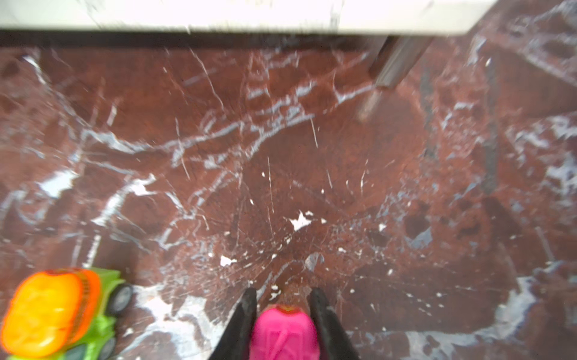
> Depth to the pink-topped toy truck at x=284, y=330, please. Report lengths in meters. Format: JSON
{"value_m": 0.071}
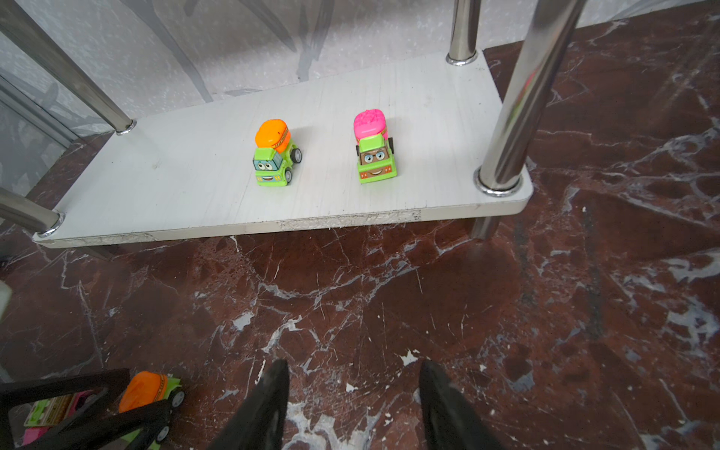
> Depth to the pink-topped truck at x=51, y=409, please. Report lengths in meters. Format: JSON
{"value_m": 0.210}
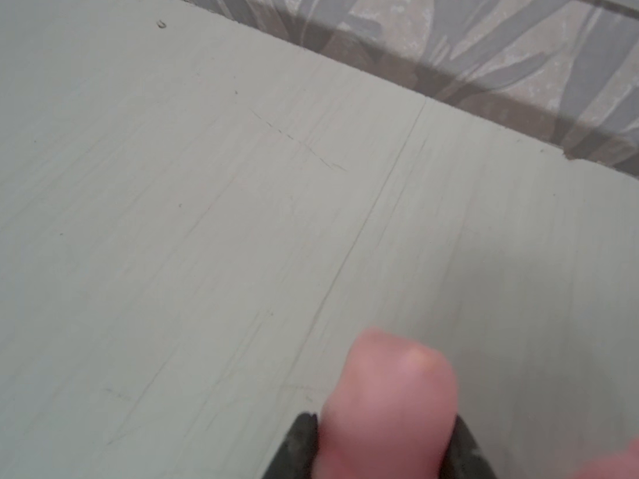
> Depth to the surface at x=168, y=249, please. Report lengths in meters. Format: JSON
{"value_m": 0.148}
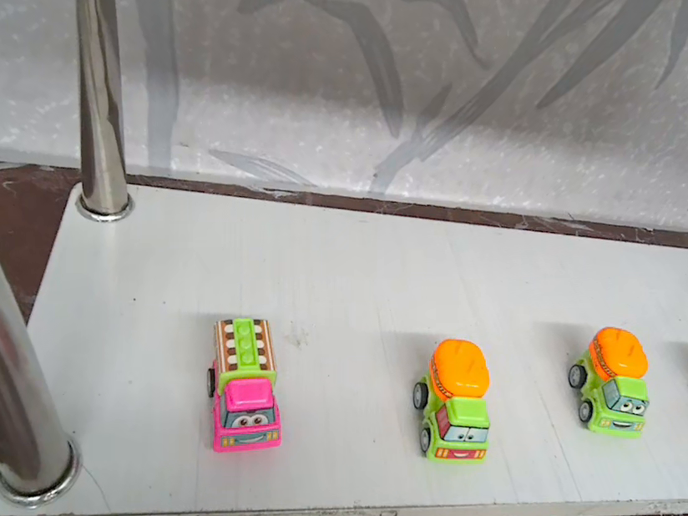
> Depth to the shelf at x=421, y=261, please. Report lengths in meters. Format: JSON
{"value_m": 0.370}
